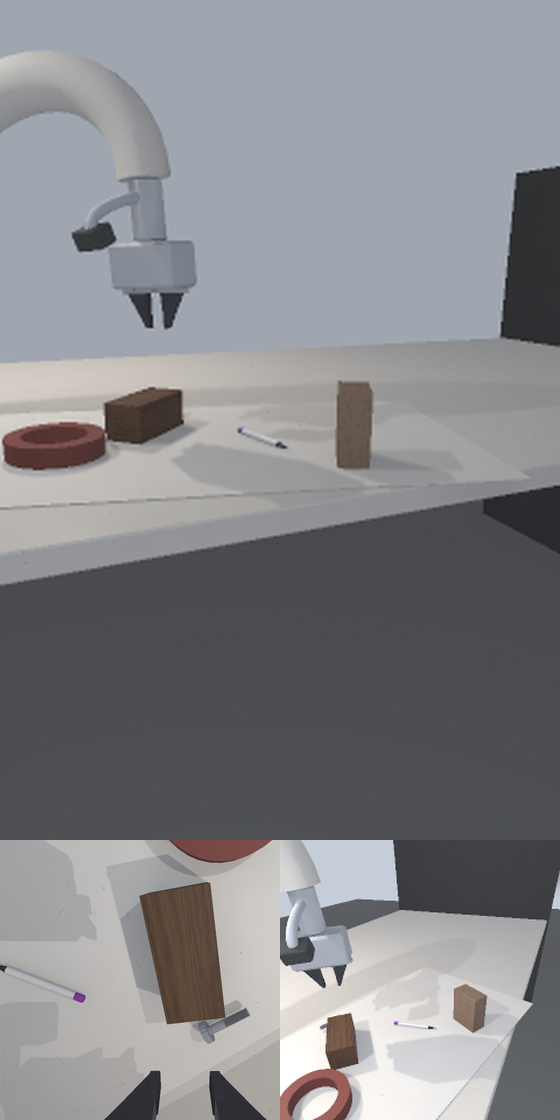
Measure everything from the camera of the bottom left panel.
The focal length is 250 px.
1. displacement to the pen at (x=41, y=983), fingertip origin, gripper axes
5.9 inches to the left, then 0.0 inches up, then 5.3 inches forward
2. Tell the distance of the fingers tips to the bolt at (x=220, y=1025).
5.2 inches
